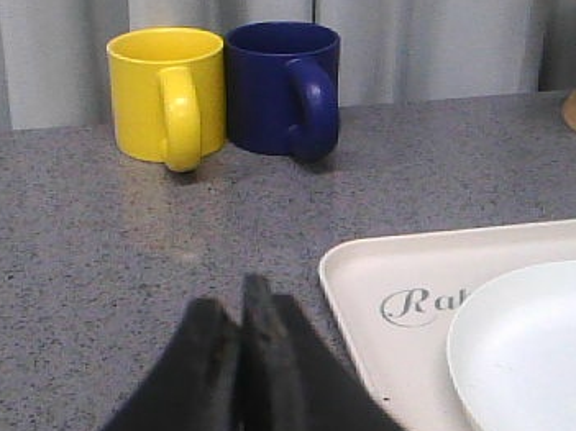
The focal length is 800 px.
Find the real distance, not the image one, between point <289, 130> and point <363, 71>. Round it. Estimated: 5 in.
How far is point <130, 27> located from point <368, 182>? Round it. I get 9 in.
Need depth of point <130, 27> from the camera. Round it. Looks like 25 in.
Report the depth value at point <294, 408>. Round it. Roughly 3 in from the viewpoint.
